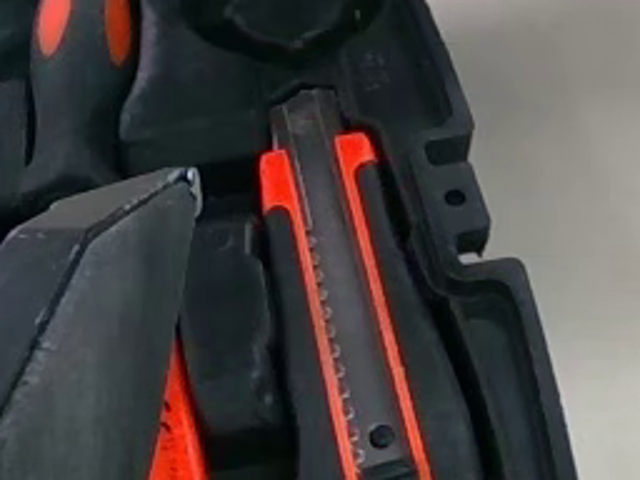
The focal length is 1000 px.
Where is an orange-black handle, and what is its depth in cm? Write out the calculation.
Position in the image: (86, 51)
Edge pixels: (31, 79), (131, 84)
Size in pixels = √((131 − 31)² + (84 − 79)²) = 100 px
Actual size ≈ 2.5 cm
Distance from the camera = focal length × actual size ÷ size in pixels = 1000 × 2.5 ÷ 100 = 25.0 cm
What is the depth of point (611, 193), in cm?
25.5
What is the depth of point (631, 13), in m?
0.30
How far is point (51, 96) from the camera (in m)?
0.25
